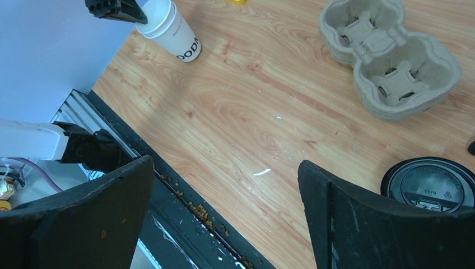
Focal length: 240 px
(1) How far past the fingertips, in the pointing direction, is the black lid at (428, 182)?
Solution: For the fingertips to be even with the black lid at (428, 182), the arm must advance 2.2in.
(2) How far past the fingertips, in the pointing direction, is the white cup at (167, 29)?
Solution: For the fingertips to be even with the white cup at (167, 29), the arm must advance 14.7in.
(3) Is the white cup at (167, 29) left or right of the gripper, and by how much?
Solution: Centering the tool tip on the white cup at (167, 29) calls for a sideways translation of 5.1in left.
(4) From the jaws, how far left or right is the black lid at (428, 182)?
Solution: The lateral shift required before the jaws line up with the black lid at (428, 182) is 9.4in right.
